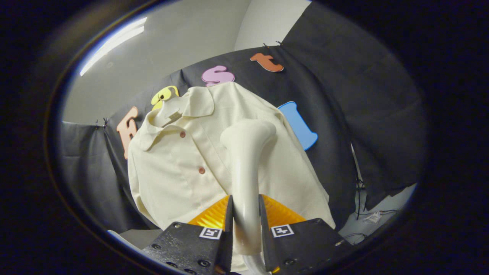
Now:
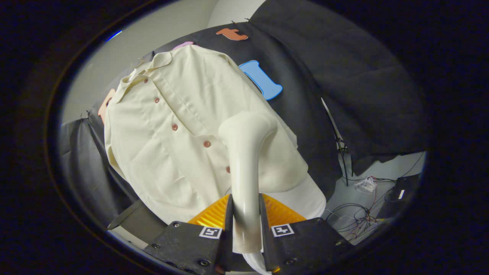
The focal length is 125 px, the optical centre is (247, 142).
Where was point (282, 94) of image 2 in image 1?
[317, 144]
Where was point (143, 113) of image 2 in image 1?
[184, 182]
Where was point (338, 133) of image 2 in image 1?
[359, 175]
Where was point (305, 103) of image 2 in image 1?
[336, 151]
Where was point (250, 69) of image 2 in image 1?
[287, 113]
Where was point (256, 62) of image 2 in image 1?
[294, 103]
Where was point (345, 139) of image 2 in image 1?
[364, 179]
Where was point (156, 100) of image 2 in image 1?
[201, 170]
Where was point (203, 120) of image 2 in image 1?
hidden
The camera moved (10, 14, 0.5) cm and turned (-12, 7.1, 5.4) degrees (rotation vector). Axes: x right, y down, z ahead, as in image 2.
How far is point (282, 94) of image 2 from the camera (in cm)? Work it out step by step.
Same point in image 1: (317, 144)
Lens distortion: too large to triangulate
Depth ≈ 62.2 cm
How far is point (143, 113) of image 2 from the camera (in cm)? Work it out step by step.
Same point in image 1: (184, 182)
Lens distortion: too large to triangulate
Depth ≈ 21.5 cm
